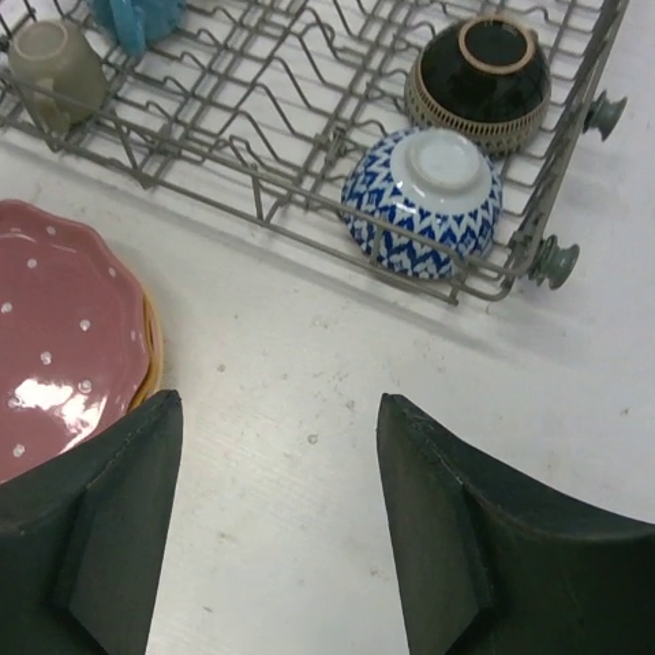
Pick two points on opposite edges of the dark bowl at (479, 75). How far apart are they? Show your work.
True size ≈ 10.0 cm
Edge pixels: (421, 53), (546, 103)
Size in pixels = √((546 − 421)² + (103 − 53)²) = 135 px
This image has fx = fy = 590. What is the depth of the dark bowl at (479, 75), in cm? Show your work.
Depth = focal length × true size / size in pixels = 590 × 10.0 / 135 = 43.7 cm
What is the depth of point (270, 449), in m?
0.386
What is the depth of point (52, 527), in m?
0.068
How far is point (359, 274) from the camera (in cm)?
43.2
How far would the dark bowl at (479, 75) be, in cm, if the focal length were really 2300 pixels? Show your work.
Depth = focal length × true size / size in pixels = 2300 × 10.0 / 135 = 170.4 cm
